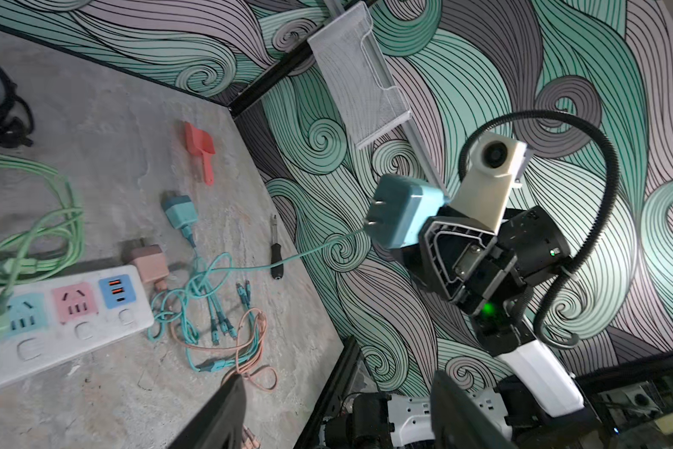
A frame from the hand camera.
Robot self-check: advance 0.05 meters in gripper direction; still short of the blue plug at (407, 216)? yes
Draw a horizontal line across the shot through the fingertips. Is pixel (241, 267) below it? no
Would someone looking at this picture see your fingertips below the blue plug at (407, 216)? yes
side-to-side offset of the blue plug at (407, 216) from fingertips 0.045 meters right
